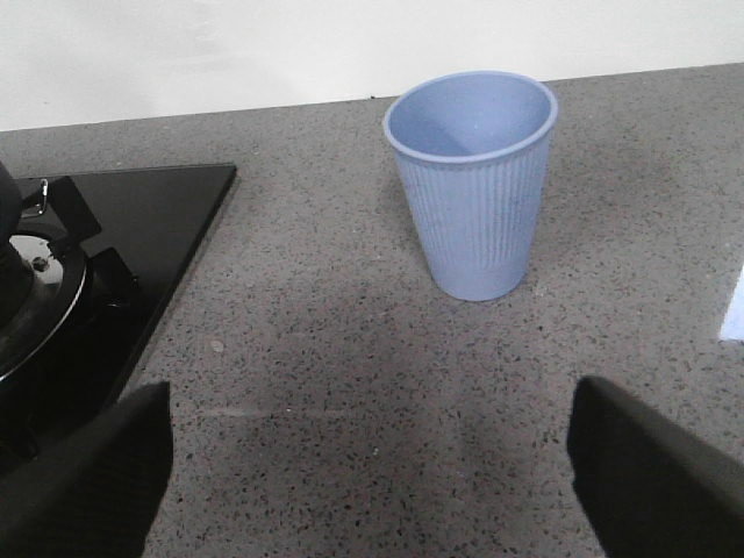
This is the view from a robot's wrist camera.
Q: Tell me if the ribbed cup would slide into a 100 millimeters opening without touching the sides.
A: yep
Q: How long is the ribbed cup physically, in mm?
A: 117 millimeters
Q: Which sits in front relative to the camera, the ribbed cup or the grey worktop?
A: the ribbed cup
